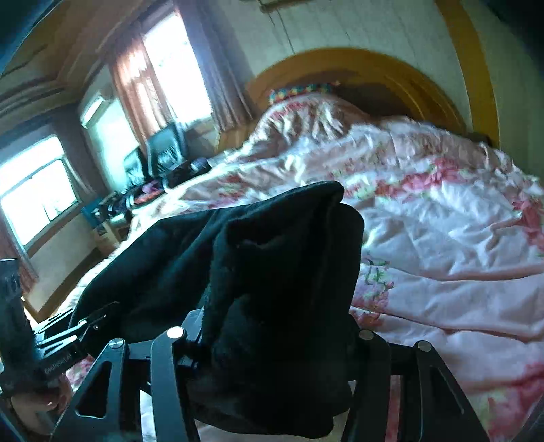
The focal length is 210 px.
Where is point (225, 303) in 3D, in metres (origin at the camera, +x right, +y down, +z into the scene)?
(-0.018, 0.026, 0.081)

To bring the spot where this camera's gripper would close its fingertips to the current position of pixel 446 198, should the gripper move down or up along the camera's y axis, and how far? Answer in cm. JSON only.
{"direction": "up", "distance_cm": 9.8}

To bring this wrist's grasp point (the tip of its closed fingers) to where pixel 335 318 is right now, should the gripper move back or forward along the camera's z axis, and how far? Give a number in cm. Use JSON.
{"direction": "back", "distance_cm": 4.7}

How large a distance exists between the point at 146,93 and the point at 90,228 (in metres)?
2.340

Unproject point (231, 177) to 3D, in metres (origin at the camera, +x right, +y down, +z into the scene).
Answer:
(-0.121, -0.186, 0.627)

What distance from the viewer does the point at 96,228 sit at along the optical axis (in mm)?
2403

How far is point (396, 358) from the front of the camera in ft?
0.205

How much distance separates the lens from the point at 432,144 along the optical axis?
39.2 cm

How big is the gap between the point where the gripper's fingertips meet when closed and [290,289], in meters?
0.043

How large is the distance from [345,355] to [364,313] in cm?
14.8

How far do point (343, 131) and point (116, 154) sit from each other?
297.9 centimetres

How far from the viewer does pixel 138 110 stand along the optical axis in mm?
1750

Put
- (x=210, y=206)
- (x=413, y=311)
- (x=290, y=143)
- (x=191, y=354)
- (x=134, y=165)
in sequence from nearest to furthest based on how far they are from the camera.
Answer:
(x=191, y=354) → (x=413, y=311) → (x=210, y=206) → (x=290, y=143) → (x=134, y=165)

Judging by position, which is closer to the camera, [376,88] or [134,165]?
[376,88]

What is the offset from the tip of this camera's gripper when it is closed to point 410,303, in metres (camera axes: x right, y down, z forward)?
(0.146, 0.033, 0.046)

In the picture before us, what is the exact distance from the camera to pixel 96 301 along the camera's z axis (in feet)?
0.522

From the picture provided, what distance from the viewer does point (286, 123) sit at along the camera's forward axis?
1.134 meters

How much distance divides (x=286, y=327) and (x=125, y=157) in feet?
9.940

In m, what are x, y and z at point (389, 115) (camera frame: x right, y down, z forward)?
(0.914, -0.940, 1.208)

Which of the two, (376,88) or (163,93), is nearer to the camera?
(376,88)

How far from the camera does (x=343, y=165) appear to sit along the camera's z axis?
50.5 centimetres

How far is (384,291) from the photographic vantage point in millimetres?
204

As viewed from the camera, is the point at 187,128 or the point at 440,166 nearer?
the point at 440,166

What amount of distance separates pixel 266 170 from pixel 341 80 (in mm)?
1269

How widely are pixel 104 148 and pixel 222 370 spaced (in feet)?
11.906

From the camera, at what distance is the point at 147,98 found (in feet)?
5.464

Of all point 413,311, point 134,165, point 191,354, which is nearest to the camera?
point 191,354
